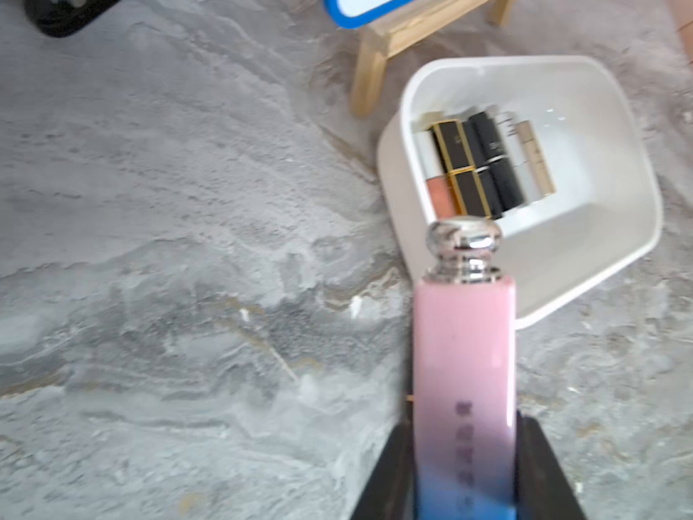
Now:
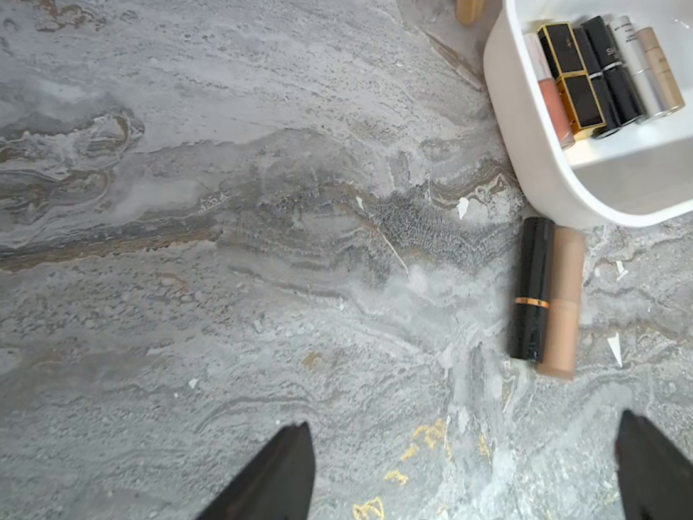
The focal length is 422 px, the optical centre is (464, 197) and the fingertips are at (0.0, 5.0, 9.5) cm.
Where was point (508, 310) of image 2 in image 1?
[400, 406]
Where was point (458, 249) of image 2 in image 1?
[351, 351]
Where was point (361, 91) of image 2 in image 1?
[247, 192]
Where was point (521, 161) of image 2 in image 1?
[412, 255]
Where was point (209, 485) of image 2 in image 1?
out of view
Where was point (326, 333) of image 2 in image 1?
[205, 468]
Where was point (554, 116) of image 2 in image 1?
[442, 213]
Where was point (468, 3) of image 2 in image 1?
[363, 97]
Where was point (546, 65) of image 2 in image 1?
[436, 162]
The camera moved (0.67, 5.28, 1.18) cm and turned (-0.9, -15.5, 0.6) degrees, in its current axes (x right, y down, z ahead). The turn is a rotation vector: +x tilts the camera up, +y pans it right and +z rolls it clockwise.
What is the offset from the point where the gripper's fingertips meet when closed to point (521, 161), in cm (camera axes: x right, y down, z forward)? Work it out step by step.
Same point in image 1: (412, 255)
Lens distortion: small
With the camera's turn undone = (412, 255) rotated by (0.9, 15.5, -0.6) degrees = (527, 248)
Disparity in y = 248 − 161 = 87 px
Pixels from centre = 248 − 197 = 51 px
Depth = (focal length × move down − pixels from centre × move ahead) / disparity = (422 × 5.28 − 51 × 1.18) / 87 = (2228.16 − 60.18) / 87 = 2167.98 / 87 = 24.9 cm
Right of the camera = (x − centre x) × depth / focal length = (521 − 464) × 24.9 / 422 = 3.4 cm
Down from the camera = (y − centre y) × depth / focal length = (161 − 197) × 24.9 / 422 = -2.1 cm
From the fingertips = (right, down, depth) − fingertips = (3.4, -2.1, 24.9) − (0.0, 5.0, 9.5) = (3.4, -7.1, 15.4) cm
Would the fingertips close on that exact spot? no
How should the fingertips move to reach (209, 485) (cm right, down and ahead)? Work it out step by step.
Same point in image 1: out of view, so can't triangulate
Estimated depth ≈ 18.3 cm
Right of the camera ≈ -11.1 cm
Down from the camera ≈ 11.7 cm
From the fingertips = (right, down, depth) − fingertips = (-11.1, 11.7, 18.3) − (0.0, 5.0, 9.5) = (-11.1, 6.7, 8.8) cm
Would the fingertips close on that exact spot? no
